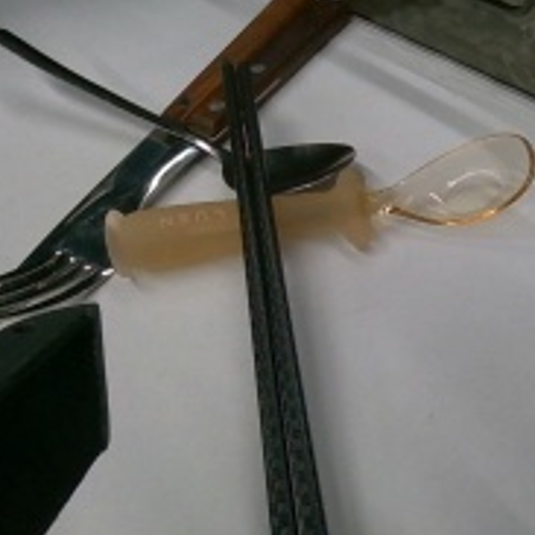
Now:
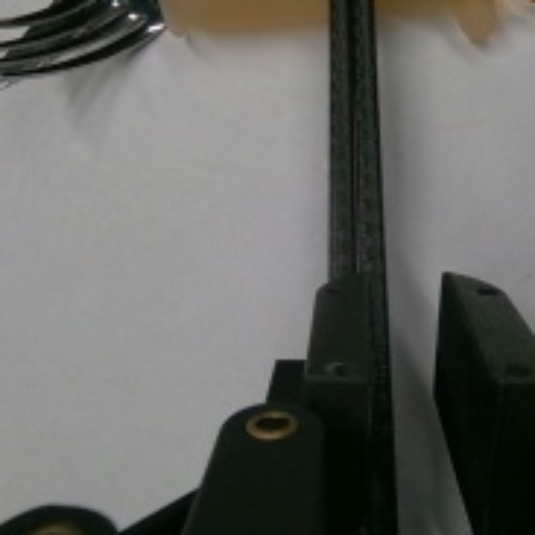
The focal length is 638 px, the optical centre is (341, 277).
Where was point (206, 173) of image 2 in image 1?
[153, 379]
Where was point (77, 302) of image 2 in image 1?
hidden
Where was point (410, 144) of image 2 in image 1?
[321, 330]
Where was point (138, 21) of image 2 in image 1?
[92, 270]
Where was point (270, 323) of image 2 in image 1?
[218, 494]
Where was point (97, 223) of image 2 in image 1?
hidden
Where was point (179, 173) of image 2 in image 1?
[130, 382]
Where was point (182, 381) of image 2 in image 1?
out of view
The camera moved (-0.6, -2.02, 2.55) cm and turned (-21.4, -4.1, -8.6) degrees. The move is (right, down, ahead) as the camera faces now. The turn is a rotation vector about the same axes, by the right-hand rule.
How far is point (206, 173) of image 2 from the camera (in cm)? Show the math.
Match in image 1: (153, 379)
Lens distortion: small
Without the rotation = (153, 379) rotated by (21.4, 4.1, 8.6) degrees = (204, 113)
Shift in y = 113 - 173 = -60 px
Pixels from centre = 113 - 277 = -164 px
Depth = (focal length × move down - pixels from centre × move ahead) / shift = (638 × (-2.02) - (-164) × 2.55) / (-60) = (-1288.76 - (-418.2)) / (-60) = -870.56 / (-60) = 14.5 cm
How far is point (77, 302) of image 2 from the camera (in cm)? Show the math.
Match in image 1: hidden, so can't triangulate
Depth by eye ≈ 13.8 cm
